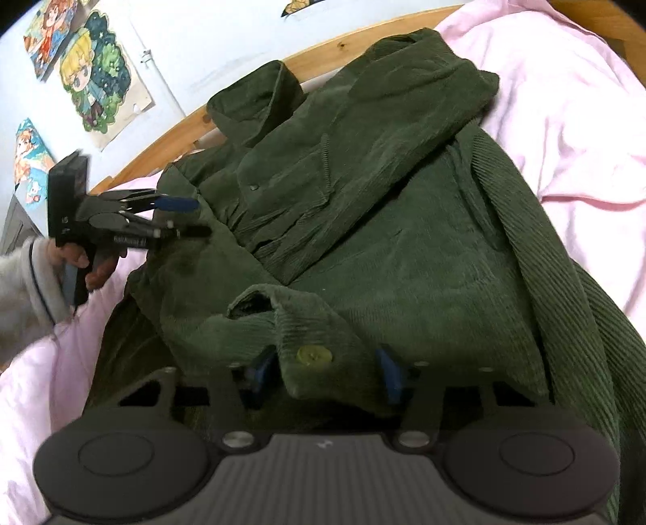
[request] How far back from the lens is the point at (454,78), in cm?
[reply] ~19.9 centimeters
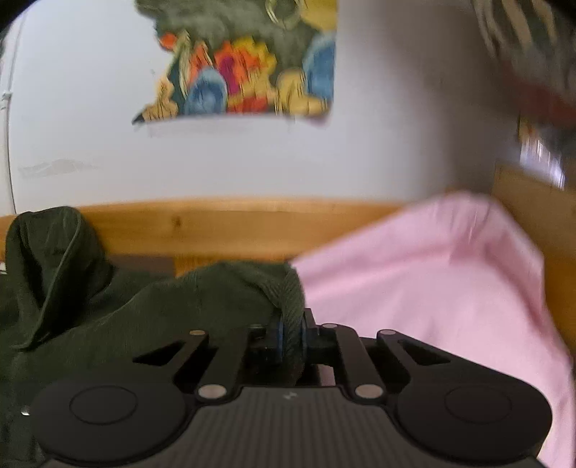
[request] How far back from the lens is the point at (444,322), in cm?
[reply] ~14.8 centimeters
